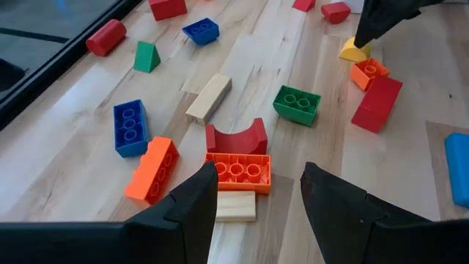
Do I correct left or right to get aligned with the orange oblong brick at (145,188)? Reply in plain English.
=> The orange oblong brick at (145,188) is positioned to the gripper's left.
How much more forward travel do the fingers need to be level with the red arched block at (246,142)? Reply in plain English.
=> The fingertips would draw even with the red arched block at (246,142) after a forward move of 5.3 in.
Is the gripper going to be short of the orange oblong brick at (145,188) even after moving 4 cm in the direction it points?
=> yes
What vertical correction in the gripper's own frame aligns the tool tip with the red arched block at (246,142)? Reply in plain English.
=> The up/down offset of the red arched block at (246,142) from the tool axis, in the gripper's own frame, is 1.5 in down.
